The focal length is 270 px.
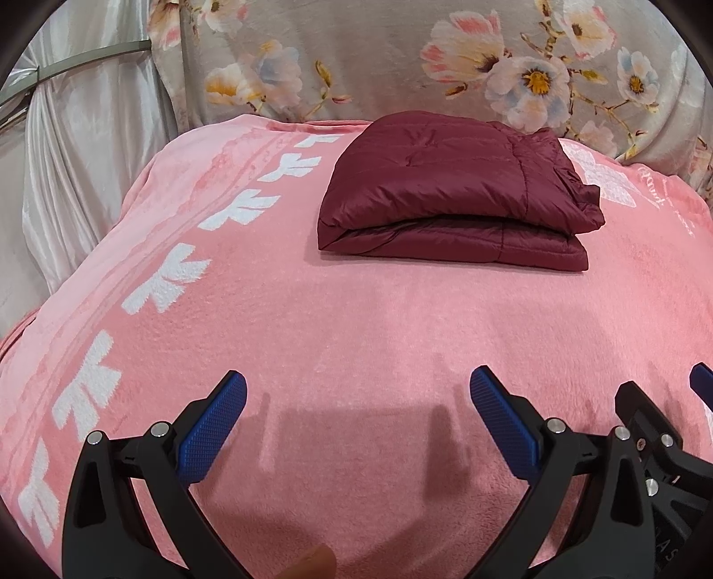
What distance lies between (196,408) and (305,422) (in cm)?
6.7

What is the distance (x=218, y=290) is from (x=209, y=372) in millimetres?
86

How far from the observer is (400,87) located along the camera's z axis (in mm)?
472

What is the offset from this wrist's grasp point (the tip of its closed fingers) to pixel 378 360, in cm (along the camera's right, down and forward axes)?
(1.3, 0.6, 2.5)

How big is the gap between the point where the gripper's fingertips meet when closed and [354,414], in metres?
0.030

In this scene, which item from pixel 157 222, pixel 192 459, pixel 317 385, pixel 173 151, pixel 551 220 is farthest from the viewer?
pixel 173 151

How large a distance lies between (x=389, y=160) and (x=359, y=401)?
0.188 metres

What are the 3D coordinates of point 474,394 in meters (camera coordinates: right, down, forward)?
(0.052, 0.046, 0.108)

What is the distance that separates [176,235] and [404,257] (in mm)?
316

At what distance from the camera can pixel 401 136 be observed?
25.4 centimetres

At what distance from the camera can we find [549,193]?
0.168 metres

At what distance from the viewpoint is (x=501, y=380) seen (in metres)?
0.133

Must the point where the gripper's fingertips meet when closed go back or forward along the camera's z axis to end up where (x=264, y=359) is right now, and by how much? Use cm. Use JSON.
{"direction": "forward", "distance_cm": 3.4}

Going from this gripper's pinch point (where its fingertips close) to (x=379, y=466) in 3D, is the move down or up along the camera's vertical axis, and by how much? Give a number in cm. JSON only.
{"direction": "down", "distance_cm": 4.8}

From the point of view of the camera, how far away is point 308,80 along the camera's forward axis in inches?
19.35

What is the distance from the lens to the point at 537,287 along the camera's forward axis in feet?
0.591

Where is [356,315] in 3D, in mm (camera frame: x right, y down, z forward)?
(0, 17, 184)

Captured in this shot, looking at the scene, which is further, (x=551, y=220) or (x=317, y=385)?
(x=551, y=220)

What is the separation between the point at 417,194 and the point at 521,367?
13.4 cm

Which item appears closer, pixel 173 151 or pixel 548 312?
pixel 548 312

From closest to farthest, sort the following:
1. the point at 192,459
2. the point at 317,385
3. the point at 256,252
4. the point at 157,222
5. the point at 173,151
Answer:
the point at 192,459 < the point at 317,385 < the point at 256,252 < the point at 157,222 < the point at 173,151

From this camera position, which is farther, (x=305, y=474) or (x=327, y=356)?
(x=327, y=356)

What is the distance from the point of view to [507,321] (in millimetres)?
162

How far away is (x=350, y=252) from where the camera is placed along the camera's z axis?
0.227m

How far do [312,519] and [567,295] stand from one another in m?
0.224

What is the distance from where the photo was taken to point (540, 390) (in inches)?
4.84

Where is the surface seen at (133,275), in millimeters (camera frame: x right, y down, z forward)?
(-286, -18, 268)
